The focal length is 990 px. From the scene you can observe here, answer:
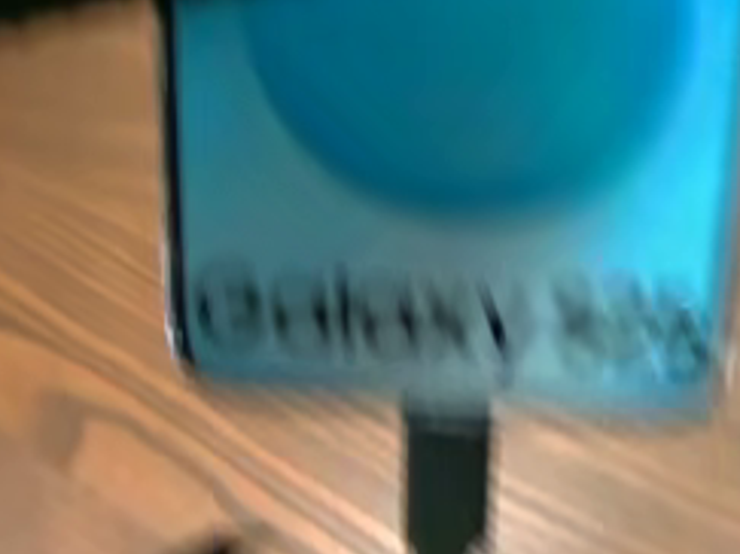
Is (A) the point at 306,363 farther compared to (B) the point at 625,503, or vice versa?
(B) the point at 625,503

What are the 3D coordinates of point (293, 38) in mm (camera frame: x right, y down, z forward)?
(-8, -28, 117)

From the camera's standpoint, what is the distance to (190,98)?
0.401ft

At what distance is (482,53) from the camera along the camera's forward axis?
112 mm

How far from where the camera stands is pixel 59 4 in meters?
0.11

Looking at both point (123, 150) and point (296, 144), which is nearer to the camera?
point (296, 144)

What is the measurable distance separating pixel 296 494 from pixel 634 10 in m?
0.37

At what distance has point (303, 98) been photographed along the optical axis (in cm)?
11.9

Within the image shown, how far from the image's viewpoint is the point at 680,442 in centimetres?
32.2

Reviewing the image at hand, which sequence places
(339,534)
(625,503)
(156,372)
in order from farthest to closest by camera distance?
1. (156,372)
2. (339,534)
3. (625,503)

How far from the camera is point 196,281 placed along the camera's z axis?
0.426 ft

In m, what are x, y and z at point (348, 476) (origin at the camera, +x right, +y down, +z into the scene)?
(-0.007, 0.084, 0.433)

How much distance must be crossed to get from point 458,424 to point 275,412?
0.33 m

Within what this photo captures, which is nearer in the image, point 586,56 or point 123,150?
point 586,56

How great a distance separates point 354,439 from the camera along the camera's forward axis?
43.0 cm

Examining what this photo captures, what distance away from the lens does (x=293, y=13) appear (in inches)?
4.58

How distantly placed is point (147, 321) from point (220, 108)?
423 millimetres

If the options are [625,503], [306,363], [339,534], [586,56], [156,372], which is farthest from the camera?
[156,372]

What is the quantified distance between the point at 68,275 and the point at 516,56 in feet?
1.66

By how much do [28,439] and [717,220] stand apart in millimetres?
554

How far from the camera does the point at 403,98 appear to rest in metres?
0.12

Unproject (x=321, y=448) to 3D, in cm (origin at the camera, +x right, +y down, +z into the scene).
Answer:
(-1.8, 7.3, 44.4)
